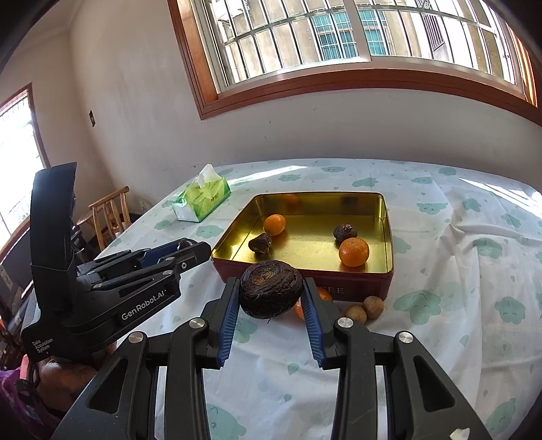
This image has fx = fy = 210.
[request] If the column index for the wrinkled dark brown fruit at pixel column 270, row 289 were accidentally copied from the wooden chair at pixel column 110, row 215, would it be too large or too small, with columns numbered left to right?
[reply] Too small.
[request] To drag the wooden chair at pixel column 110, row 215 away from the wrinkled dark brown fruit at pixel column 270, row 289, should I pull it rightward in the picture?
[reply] No.
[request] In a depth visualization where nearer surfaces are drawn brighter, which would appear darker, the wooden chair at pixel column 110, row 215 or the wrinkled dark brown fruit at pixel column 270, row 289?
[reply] The wooden chair.
